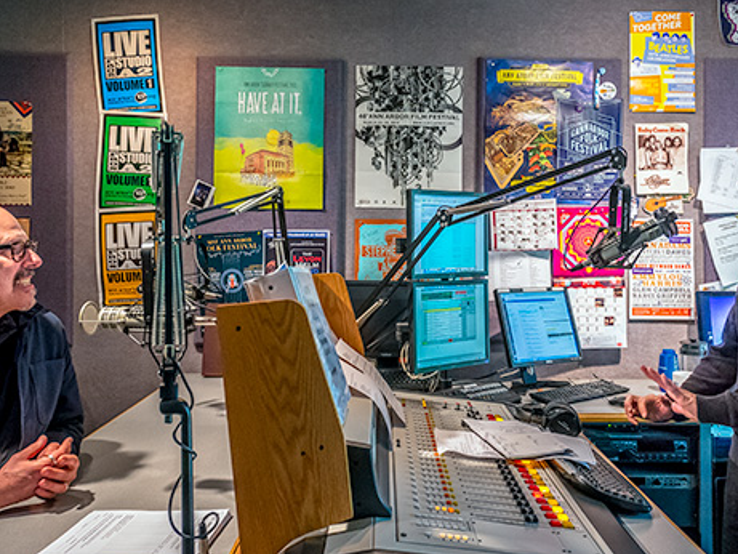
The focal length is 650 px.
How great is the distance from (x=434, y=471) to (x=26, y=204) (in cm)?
240

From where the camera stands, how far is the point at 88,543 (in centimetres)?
109

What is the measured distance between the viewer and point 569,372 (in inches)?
117

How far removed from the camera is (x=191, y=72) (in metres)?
2.95

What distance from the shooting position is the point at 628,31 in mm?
3015

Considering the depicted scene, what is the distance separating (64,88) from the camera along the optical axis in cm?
290

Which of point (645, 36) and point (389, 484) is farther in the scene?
point (645, 36)

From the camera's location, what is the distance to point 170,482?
146 cm

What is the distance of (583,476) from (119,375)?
2.25m

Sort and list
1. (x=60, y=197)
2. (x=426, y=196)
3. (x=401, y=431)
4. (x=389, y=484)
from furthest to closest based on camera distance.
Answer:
1. (x=60, y=197)
2. (x=426, y=196)
3. (x=401, y=431)
4. (x=389, y=484)

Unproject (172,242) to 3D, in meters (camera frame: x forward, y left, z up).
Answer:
(0.94, 0.29, 0.05)

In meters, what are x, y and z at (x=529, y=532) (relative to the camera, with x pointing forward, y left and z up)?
(1.00, -0.25, -0.40)

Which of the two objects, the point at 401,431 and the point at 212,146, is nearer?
the point at 401,431

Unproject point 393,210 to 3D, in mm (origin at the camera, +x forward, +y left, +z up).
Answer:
(2954, -104, 292)

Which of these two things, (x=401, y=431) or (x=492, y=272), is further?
(x=492, y=272)

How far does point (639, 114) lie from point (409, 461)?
2.35m

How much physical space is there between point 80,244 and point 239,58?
108 cm

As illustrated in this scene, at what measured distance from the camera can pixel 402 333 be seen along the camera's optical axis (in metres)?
2.43

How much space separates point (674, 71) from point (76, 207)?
272 centimetres

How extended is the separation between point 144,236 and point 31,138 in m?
0.64

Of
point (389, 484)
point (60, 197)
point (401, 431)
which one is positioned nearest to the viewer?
point (389, 484)

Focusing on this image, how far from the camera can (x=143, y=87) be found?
9.59 feet

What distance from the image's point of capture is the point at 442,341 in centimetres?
244
